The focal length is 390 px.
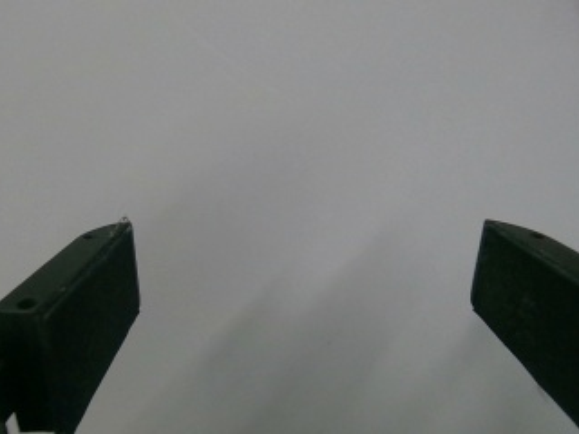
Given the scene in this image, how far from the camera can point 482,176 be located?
157 millimetres

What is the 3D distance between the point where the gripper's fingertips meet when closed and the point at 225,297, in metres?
0.045

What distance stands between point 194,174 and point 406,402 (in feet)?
0.397

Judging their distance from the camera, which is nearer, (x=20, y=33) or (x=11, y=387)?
(x=11, y=387)

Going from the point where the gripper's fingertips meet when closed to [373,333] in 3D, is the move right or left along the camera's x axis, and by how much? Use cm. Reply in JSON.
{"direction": "right", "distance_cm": 2.6}

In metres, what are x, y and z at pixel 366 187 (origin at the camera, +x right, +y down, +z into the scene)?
(0.031, -0.012, 0.160)

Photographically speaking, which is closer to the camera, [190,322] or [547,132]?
[190,322]

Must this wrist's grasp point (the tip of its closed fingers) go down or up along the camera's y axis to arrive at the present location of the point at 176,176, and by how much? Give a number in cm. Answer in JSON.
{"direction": "up", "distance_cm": 2.6}

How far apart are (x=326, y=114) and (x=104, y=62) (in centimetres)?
14.2

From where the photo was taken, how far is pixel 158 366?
0.134m

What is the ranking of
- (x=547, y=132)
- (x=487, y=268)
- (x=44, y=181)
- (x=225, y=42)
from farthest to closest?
1. (x=225, y=42)
2. (x=44, y=181)
3. (x=547, y=132)
4. (x=487, y=268)

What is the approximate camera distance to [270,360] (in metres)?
0.131

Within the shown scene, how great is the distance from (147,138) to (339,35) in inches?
4.49

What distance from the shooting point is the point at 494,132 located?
0.166 metres

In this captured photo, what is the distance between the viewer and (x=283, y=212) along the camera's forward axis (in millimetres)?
159

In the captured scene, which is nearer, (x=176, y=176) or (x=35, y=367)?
(x=35, y=367)

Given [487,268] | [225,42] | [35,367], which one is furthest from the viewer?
[225,42]

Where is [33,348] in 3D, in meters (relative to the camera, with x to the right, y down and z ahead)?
(-0.040, 0.021, 0.059)

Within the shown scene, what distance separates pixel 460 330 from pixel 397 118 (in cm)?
9.3

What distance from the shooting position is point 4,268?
162 millimetres

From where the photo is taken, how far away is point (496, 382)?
0.397 feet

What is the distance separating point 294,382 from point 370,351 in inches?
1.04

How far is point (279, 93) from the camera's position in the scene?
194 mm

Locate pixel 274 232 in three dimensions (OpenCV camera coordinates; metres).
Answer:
(-0.006, 0.006, 0.155)

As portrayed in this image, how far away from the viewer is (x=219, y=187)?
0.169 meters

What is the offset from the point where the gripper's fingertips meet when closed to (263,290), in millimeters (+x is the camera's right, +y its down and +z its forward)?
(-12, 19, 30)

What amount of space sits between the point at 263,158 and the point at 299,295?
6.5cm
